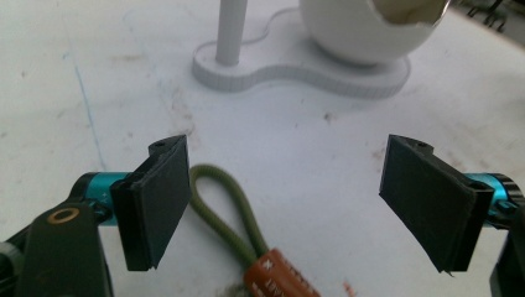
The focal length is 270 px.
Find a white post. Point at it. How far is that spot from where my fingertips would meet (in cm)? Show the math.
Where the fingertips would meet: pixel (287, 163), depth ≈ 11.2 cm
White post: pixel (232, 15), depth ≈ 19.9 cm
Ahead = object depth - fingertip depth = 19.9 - 11.2 = 8.7 cm
Right of the fingertips ≈ -3.2 cm
Down from the fingertips ≈ -10.5 cm
Total distance = √(ahead² + right² + down²) = √(8.7² + (-3.2)² + (-10.5)²) = 14.0 cm
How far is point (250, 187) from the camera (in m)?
0.165
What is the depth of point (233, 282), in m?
0.127
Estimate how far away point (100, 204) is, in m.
0.074
